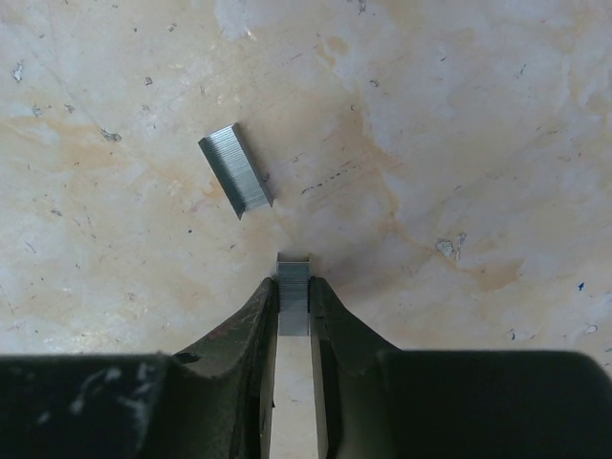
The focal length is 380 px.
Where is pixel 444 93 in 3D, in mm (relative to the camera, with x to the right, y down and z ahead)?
(45, -45, 121)

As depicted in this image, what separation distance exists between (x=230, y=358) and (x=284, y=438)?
0.473 feet

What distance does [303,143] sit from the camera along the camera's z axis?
0.417 ft

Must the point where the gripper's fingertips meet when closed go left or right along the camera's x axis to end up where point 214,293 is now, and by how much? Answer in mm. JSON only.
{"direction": "left", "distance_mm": 33}

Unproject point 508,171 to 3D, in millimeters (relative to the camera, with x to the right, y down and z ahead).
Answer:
(72, -22, 133)

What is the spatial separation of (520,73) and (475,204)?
4.5 centimetres

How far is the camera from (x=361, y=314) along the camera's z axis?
15.8cm

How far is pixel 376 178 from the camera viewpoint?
13.3 cm

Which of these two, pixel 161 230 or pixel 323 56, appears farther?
pixel 161 230

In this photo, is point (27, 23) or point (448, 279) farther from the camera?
point (448, 279)

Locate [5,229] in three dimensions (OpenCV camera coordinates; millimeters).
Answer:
(-112, -1, 138)

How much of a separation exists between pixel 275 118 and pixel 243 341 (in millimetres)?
74

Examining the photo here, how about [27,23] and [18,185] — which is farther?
[18,185]

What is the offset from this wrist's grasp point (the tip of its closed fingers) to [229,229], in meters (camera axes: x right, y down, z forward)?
(-0.025, -0.021, -0.009)

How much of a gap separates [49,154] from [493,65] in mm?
150

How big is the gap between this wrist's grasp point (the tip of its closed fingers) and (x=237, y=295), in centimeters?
2.5

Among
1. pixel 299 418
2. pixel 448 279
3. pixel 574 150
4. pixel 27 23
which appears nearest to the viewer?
pixel 27 23

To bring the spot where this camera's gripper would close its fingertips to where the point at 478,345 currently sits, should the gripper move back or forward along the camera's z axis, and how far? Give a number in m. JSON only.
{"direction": "forward", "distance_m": 0.019}

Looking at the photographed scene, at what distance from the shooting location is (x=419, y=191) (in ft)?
0.444

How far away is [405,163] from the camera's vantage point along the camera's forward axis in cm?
13.1

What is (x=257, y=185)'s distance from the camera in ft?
0.436

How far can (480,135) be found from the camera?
12.7 centimetres

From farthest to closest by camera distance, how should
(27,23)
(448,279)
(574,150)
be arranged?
(448,279) → (574,150) → (27,23)

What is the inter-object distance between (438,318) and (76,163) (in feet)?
0.500

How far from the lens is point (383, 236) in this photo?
0.143 m

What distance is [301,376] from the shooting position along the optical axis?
17.3cm
